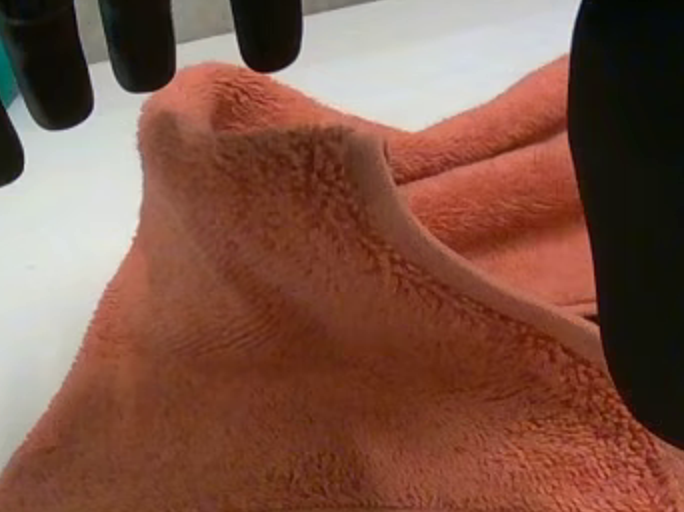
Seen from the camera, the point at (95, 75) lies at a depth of 0.636 meters.
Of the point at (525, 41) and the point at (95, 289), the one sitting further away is the point at (525, 41).
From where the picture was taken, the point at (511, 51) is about 0.515 meters away.
